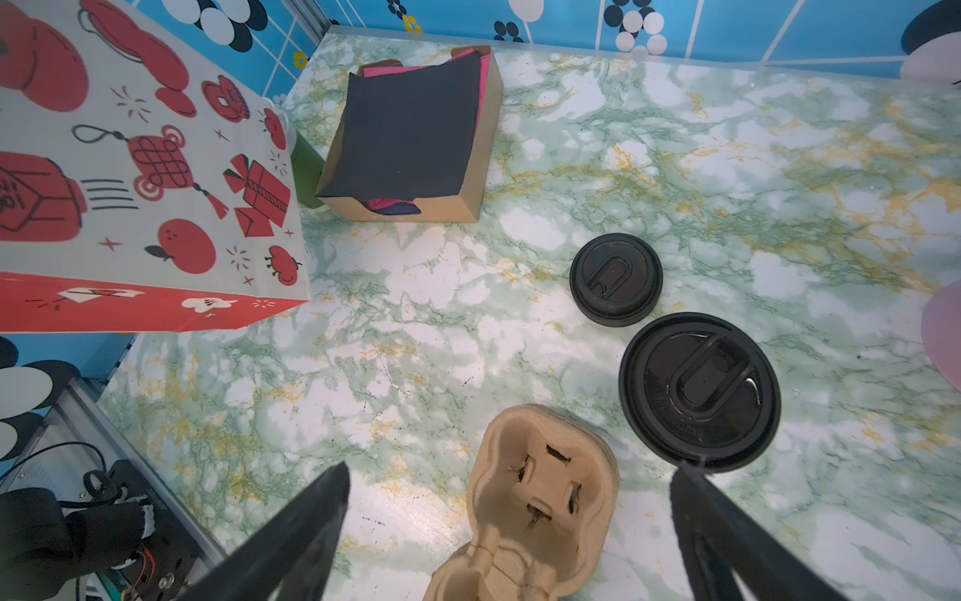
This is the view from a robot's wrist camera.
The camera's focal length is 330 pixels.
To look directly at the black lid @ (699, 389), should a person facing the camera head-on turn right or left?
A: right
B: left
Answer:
B
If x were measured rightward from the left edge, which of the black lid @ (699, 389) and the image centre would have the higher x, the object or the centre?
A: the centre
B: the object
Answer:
B
